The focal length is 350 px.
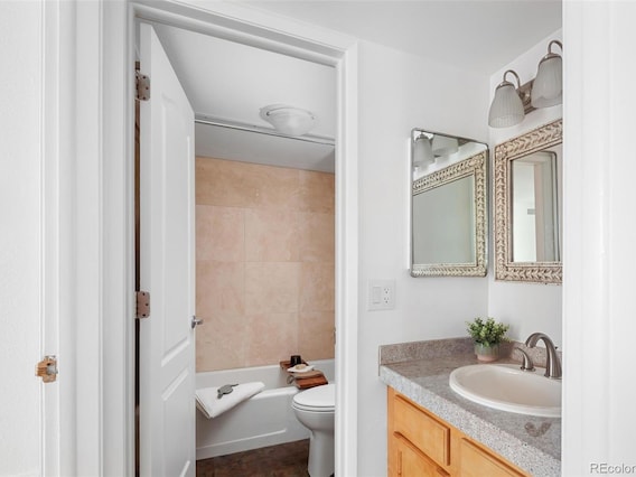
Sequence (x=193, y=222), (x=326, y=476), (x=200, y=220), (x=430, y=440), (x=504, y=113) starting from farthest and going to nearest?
(x=200, y=220) → (x=326, y=476) → (x=193, y=222) → (x=504, y=113) → (x=430, y=440)

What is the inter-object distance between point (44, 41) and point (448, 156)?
1451 millimetres

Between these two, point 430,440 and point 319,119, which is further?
point 319,119

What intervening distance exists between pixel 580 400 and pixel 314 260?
2775mm

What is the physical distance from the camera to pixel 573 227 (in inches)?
18.9

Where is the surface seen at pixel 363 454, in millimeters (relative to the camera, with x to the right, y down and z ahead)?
(169, 815, 1320)

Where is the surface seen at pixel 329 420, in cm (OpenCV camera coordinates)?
(6, 105, 200)

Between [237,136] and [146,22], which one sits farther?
[237,136]

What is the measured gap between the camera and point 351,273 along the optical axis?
4.23ft

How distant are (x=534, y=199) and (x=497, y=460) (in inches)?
37.9

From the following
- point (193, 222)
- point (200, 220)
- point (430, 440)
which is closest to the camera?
point (430, 440)

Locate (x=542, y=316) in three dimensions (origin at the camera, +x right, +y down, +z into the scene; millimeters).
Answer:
(869, 302, 1386)

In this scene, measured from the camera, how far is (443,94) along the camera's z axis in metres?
1.53

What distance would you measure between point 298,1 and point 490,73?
977mm

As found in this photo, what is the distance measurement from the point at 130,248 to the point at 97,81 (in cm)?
48

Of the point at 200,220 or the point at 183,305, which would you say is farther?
the point at 200,220

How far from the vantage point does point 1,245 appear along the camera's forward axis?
863mm

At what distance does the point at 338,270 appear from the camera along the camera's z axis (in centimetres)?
134

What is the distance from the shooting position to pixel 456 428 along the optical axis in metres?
1.04

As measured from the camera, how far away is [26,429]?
0.89 m

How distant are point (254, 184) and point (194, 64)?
1462 millimetres

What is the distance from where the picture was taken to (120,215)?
98cm

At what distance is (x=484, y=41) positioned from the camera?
1385mm
